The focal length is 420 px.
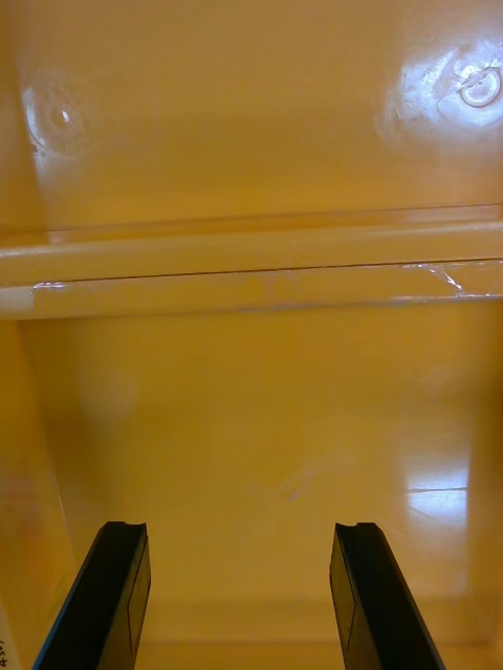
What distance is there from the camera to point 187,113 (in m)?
0.207

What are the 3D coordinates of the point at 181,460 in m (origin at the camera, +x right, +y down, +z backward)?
(-0.039, 0.081, -0.265)

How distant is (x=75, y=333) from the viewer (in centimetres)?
24.2

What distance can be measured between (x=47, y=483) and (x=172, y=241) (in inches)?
7.49

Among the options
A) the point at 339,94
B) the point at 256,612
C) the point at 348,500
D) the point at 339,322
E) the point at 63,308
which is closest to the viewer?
the point at 63,308

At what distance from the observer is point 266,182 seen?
0.215 m

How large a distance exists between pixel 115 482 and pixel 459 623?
26.8cm

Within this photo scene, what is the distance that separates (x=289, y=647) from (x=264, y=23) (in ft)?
1.306

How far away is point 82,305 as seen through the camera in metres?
0.172

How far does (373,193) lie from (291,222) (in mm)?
45

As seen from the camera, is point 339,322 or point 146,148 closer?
point 146,148

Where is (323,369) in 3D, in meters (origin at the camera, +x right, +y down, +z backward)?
(0.048, 0.020, -0.245)

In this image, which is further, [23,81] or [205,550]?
[205,550]

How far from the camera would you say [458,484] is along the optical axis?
0.265m

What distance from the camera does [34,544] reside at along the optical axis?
9.73 inches

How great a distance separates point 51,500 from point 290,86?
281mm

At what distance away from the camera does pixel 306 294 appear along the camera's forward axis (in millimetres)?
168

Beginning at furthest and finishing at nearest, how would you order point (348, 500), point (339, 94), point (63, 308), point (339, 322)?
point (348, 500) > point (339, 322) > point (339, 94) > point (63, 308)

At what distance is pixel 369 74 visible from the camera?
0.653ft

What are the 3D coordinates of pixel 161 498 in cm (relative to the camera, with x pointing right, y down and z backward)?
(-5.4, 11.0, -27.5)

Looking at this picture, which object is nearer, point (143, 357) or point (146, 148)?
point (146, 148)

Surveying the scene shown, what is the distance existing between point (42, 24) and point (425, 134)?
196mm

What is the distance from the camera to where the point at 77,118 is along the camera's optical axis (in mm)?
209
